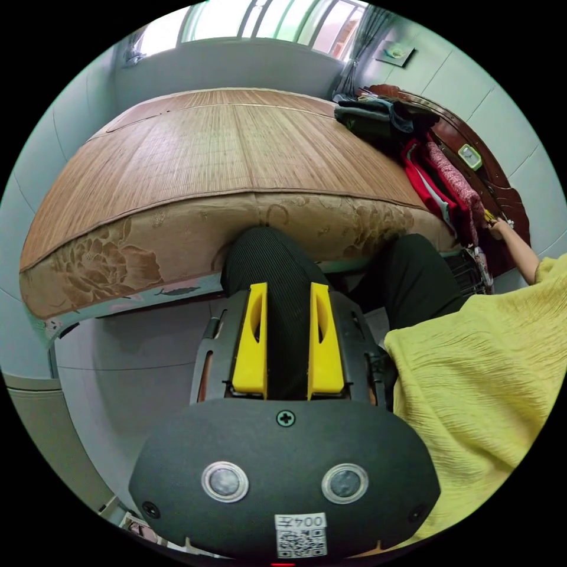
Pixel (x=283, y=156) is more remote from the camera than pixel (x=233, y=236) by 0.053 m.
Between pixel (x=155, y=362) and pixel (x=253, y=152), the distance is 0.967 m.
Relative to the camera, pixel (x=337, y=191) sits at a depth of 0.359 m.
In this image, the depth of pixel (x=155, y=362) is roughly 0.638 m.
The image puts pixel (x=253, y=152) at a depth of 0.352 m.
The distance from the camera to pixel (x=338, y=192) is 0.359 m.
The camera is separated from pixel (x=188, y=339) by 0.715 m.
